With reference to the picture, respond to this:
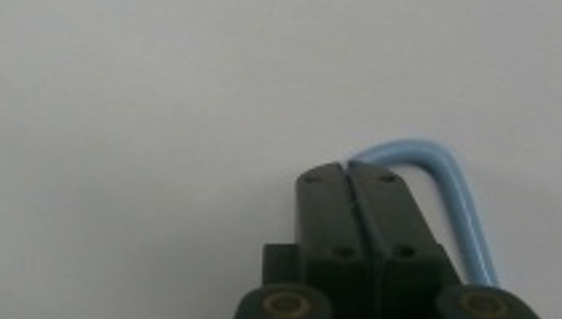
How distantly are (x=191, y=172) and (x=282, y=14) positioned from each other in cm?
3.7

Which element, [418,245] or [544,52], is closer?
[418,245]

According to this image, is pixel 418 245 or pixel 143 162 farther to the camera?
pixel 143 162

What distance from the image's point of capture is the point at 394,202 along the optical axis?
8.7 centimetres

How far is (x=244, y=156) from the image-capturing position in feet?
0.381

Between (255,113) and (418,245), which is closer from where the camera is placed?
(418,245)

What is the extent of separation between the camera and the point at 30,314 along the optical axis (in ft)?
0.377

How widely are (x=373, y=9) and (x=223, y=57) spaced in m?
0.032

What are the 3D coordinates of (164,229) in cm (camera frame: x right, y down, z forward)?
(-2.3, 1.4, 11.5)

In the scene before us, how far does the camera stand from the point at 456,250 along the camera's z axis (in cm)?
10.9

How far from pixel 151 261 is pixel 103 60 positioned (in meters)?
0.044

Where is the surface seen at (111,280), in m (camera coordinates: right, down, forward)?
(-0.033, 0.024, 0.114)

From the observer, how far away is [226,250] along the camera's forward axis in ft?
0.369

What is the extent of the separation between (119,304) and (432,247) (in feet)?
0.216

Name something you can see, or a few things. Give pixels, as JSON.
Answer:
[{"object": "blue wire", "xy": [453, 180]}]

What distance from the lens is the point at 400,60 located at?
116 mm

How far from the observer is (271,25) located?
0.398 ft

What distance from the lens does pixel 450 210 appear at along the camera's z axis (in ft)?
0.358
